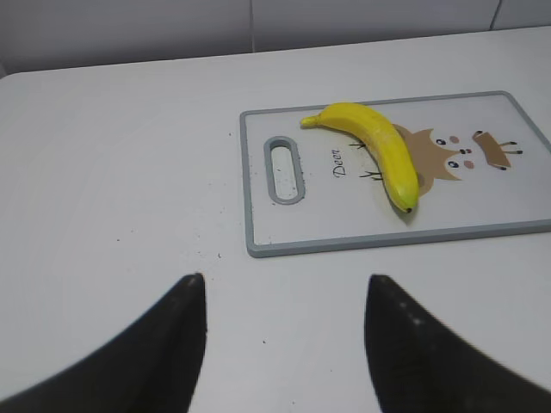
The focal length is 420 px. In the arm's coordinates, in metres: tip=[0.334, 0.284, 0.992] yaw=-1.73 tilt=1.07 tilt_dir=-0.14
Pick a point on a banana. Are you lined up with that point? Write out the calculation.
Banana: pixel (372, 149)
Where the gripper would land if it went straight down: below the picture
Error right in the picture ~ 0.095 m
Error up in the picture ~ 0.294 m
Picture right, in the arm's axes = (cos(yaw), sin(yaw)) = (cos(-1.73), sin(-1.73)) = (-0.159, -0.987)
Picture up, in the arm's axes = (-sin(yaw), cos(yaw)) = (0.987, -0.159)
Move = error right * picture right + error up * picture up = 0.095 * (-0.159, -0.987) + 0.294 * (0.987, -0.159) = (0.275, -0.141) m
Target = tip + move = (0.334, 0.284) + (0.275, -0.141) = (0.609, 0.143) m
Distance to move = sqrt(0.275**2 + (-0.141)**2) = 0.309 m
Lined up (within 0.02 m)? 0.309 >= 0.02, so no
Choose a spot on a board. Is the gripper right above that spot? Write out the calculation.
Board: pixel (259, 207)
Where the gripper would land if it went straight down: below the picture
Error right in the picture ~ -0.030 m
Error up in the picture ~ 0.225 m
Picture right, in the arm's axes = (cos(yaw), sin(yaw)) = (cos(-1.73), sin(-1.73)) = (-0.159, -0.987)
Picture up, in the arm's axes = (-sin(yaw), cos(yaw)) = (0.987, -0.159)
Move = error right * picture right + error up * picture up = -0.030 * (-0.159, -0.987) + 0.225 * (0.987, -0.159) = (0.227, -0.006) m
Target = tip + move = (0.334, 0.284) + (0.227, -0.006) = (0.561, 0.278) m
Distance to move = sqrt(0.227**2 + (-0.006)**2) = 0.227 m
Lined up (within 0.02 m)? 0.227 >= 0.02, so no
